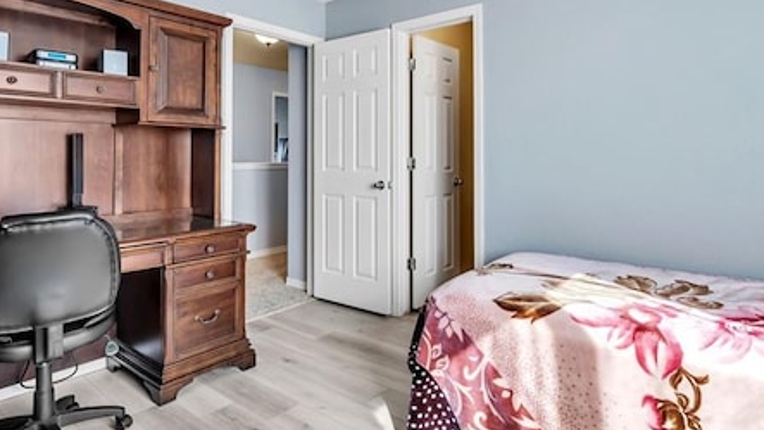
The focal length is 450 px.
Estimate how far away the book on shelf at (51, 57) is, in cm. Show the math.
Edge pixels: (30, 55), (78, 60)
True size ≈ 24.4 cm
Size in pixels = √((78 − 30)² + (60 − 55)²) = 48 px
Distance from the camera = focal length × true size / size in pixels = 450 × 24.4 / 48 = 228.8 cm
